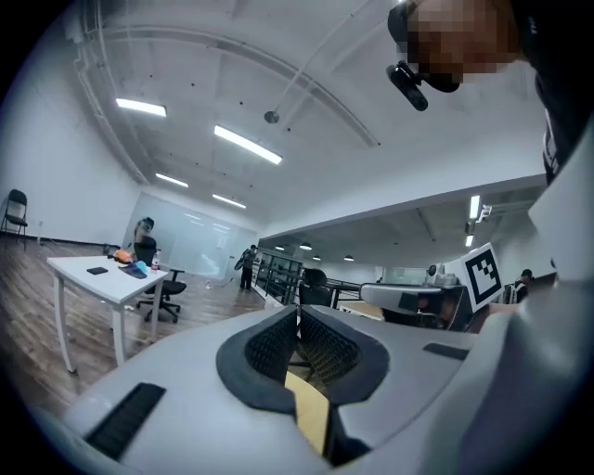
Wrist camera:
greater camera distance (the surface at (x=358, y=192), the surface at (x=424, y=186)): The surface at (x=358, y=192).
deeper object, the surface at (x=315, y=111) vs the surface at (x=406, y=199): The surface at (x=315, y=111).
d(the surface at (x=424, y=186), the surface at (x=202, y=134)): 15.7 ft.
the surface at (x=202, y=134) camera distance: 9.0 ft.
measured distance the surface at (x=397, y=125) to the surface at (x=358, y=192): 4.5 ft.
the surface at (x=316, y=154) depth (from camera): 10.0 ft.
